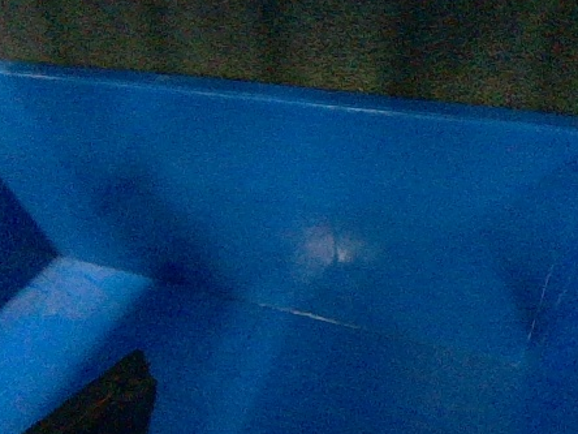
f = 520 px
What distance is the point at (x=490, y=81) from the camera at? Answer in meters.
0.245
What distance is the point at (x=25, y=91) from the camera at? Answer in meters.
0.349
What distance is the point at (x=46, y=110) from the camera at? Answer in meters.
0.351
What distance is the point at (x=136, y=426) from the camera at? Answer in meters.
0.092
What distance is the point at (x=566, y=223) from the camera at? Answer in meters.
0.246
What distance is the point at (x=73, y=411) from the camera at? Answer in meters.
0.080
